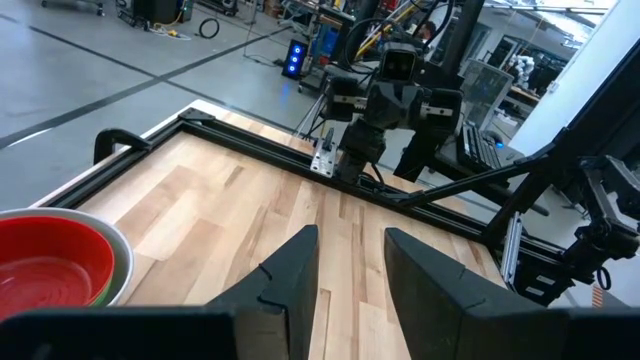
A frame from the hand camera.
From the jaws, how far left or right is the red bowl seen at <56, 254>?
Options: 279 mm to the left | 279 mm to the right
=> 279 mm to the left
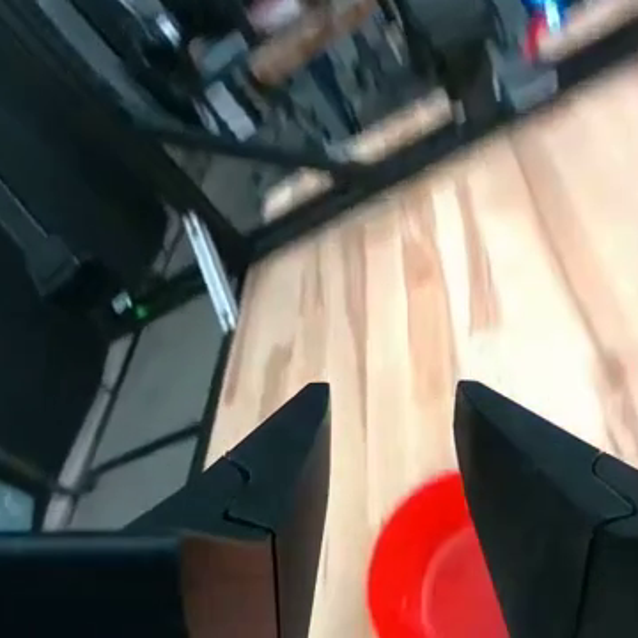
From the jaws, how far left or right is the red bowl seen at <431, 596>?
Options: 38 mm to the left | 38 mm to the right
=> 38 mm to the right
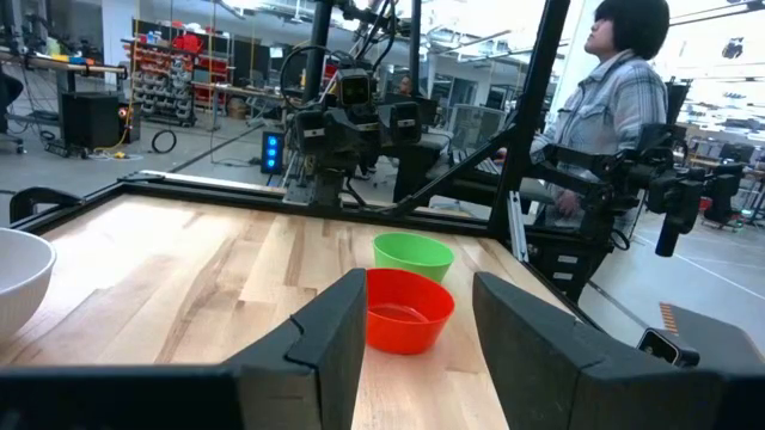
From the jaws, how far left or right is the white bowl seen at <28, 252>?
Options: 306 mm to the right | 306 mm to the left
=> 306 mm to the left
